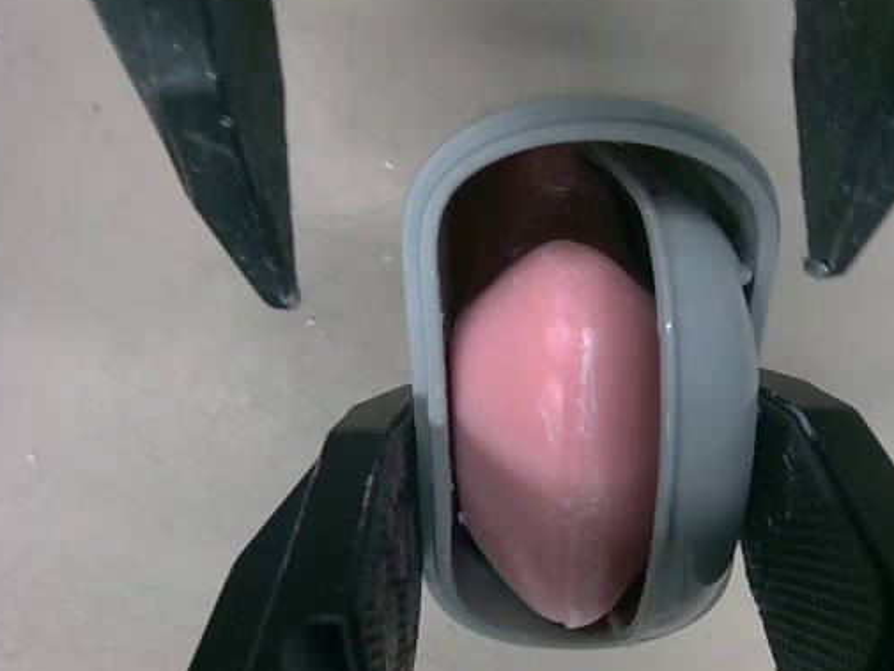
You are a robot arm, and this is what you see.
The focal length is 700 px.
the grey-rimmed lid seen at column 703, row 195, width
Round it. Reply in plain English.
=> The real-world width of the grey-rimmed lid seen at column 703, row 195 is close to 4 cm.
gripper aperture needed for the pink soap bar seen at column 554, row 349? Round it. Reply in plain English.
=> The pink soap bar seen at column 554, row 349 measures 2 cm across.
Let me know the depth of the pink soap bar seen at column 554, row 349. Round it. Reply in plain English.
=> The pink soap bar seen at column 554, row 349 appears at a camera distance of 7 cm.
Let me know the length of the pink soap bar seen at column 554, row 349. Round it. Reply in plain English.
=> In real life, the pink soap bar seen at column 554, row 349 is about 4 cm long.
camera to the grey-rimmed lid seen at column 703, row 195 distance pls
Round it. Reply in plain English.
=> The z-distance from the camera to the grey-rimmed lid seen at column 703, row 195 is 8 cm.
How far does the grey-rimmed lid seen at column 703, row 195 sit from the pink soap bar seen at column 554, row 349? Round it. Reply in plain English.
=> The direct distance between the pink soap bar seen at column 554, row 349 and the grey-rimmed lid seen at column 703, row 195 works out to 3 cm.
